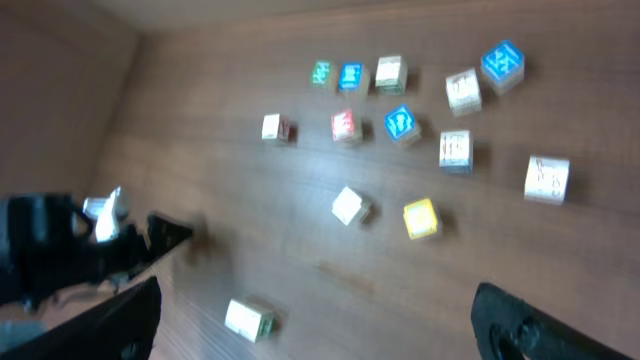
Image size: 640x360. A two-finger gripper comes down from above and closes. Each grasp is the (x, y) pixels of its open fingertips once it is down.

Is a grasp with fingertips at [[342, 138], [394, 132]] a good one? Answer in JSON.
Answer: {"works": false, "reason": "blocked"}

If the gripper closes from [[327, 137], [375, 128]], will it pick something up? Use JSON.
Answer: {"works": true}

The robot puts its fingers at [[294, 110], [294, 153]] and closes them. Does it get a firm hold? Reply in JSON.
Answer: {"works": false, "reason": "slips"}

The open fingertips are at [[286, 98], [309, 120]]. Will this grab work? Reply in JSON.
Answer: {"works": false, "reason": "misses"}

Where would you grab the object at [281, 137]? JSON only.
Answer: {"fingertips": [[270, 154], [288, 107]]}

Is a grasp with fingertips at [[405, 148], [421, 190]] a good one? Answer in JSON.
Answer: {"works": false, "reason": "misses"}

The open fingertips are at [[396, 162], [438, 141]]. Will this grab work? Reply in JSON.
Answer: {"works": false, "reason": "misses"}

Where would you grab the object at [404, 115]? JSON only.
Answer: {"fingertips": [[386, 139], [426, 117]]}

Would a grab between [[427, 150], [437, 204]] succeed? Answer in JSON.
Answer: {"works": false, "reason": "finger_hits_object"}

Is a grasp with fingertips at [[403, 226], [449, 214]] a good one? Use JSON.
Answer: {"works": true}

